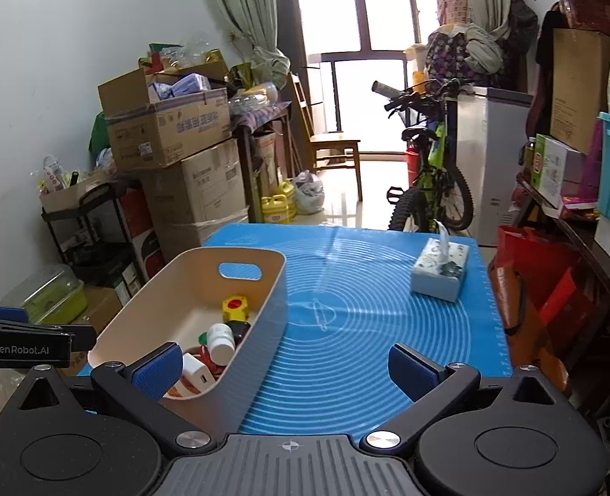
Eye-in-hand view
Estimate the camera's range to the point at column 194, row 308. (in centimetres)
roughly 56.1 cm
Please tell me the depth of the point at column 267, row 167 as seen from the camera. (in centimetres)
roughly 183.6 cm
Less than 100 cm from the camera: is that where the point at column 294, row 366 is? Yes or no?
yes
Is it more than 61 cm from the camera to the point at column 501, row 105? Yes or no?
yes
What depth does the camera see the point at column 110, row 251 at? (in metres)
roughly 1.187 m
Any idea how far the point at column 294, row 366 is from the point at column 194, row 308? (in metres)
roughly 0.228 m
